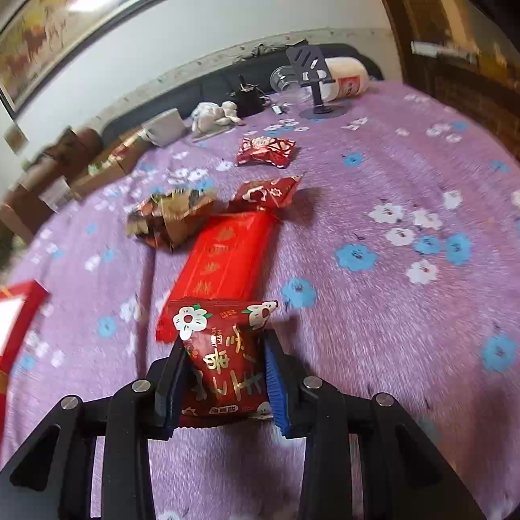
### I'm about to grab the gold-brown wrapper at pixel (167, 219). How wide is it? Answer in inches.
roughly 1.9 inches

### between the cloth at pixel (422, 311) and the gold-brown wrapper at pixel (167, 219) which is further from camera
the gold-brown wrapper

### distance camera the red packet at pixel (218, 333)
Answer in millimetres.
roughly 102 millimetres

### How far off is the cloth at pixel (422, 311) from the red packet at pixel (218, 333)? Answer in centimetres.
roughly 10.6 centimetres

